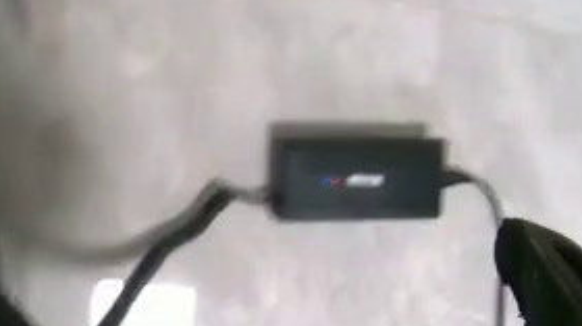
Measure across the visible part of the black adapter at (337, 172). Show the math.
Physical span ≈ 19.9 cm
Edges: (271, 172), (443, 172)
Apparent span = 443 - 271 = 172 px
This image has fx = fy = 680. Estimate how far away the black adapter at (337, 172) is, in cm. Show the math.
Depth = focal length × physical span / apparent span = 680 × 19.9 / 172 = 78.7 cm
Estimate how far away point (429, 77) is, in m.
0.799
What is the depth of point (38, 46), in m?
0.718
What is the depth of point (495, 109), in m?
0.818
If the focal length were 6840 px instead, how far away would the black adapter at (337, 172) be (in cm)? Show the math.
Depth = focal length × physical span / apparent span = 6840 × 19.9 / 172 = 791.4 cm
